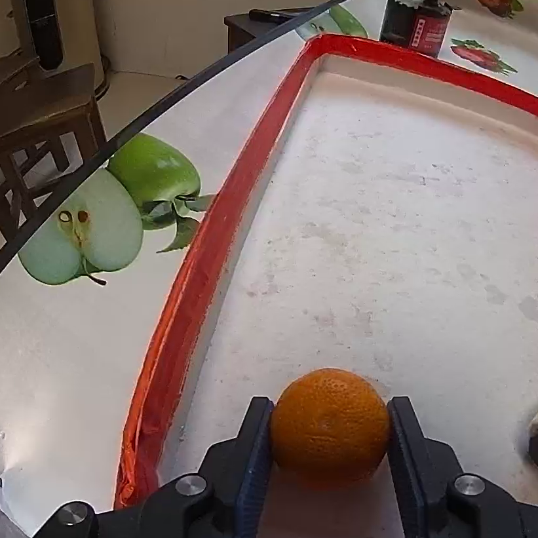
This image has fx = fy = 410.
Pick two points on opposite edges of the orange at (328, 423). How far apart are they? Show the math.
True span ≈ 3.3 cm
Edges: (323, 368), (335, 485)
Span in the image = sqrt((335 - 323)^2 + (485 - 368)^2) = 118 px
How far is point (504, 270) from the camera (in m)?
0.181
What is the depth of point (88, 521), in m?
0.062
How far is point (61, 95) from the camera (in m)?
0.706
